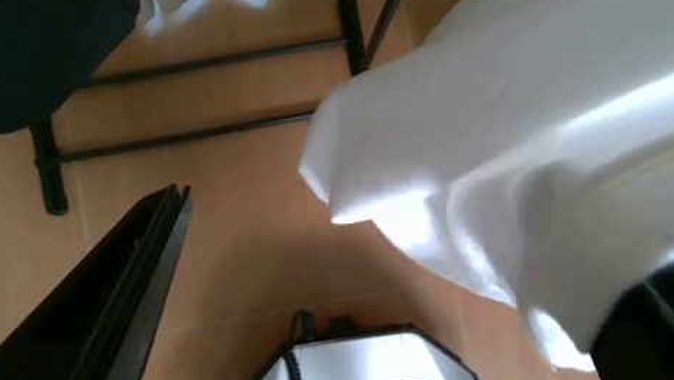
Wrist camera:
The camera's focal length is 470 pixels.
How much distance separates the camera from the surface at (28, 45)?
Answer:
0.379 metres
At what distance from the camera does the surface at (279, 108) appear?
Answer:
1.156 metres
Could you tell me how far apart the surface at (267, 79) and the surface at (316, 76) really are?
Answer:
0.119 metres
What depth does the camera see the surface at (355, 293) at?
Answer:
1.128 metres
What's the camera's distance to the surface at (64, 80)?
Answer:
0.436 metres
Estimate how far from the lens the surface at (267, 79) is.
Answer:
1.161 metres
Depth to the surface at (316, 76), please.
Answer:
1.175 metres
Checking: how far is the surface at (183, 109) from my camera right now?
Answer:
1.133 metres
